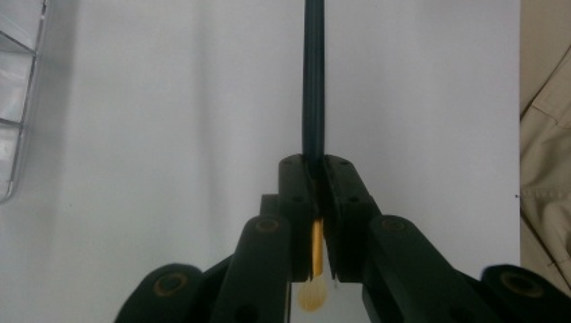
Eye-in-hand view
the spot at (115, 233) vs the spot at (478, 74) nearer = spot at (115, 233)
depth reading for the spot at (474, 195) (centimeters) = 18.6
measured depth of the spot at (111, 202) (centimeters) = 16.1
